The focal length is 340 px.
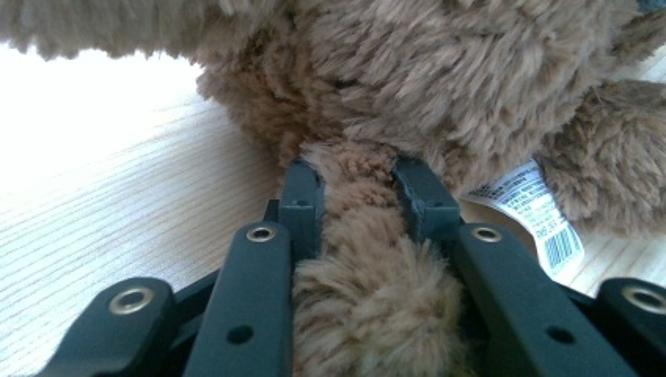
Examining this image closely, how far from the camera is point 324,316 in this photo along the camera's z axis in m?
0.066

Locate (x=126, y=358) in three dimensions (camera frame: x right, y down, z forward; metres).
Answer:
(-0.029, 0.024, 0.047)

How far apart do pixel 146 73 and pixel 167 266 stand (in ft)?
0.314

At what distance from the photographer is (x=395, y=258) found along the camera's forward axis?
7.4cm

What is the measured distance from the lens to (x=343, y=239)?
78 mm

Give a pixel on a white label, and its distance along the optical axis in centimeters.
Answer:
(525,211), 11.2 centimeters

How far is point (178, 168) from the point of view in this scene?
13.6 cm

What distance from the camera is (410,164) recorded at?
94 millimetres

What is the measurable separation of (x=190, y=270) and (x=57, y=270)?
43 mm

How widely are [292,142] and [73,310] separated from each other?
0.088 meters

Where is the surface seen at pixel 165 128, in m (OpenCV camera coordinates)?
(-0.071, -0.026, 0.145)

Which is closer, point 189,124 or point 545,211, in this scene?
point 545,211

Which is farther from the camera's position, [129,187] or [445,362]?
[129,187]

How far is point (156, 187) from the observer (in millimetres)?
131

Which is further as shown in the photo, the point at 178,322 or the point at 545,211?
the point at 545,211

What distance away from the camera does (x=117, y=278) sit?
11.3cm

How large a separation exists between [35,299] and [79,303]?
13 millimetres

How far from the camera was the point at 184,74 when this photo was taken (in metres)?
0.161
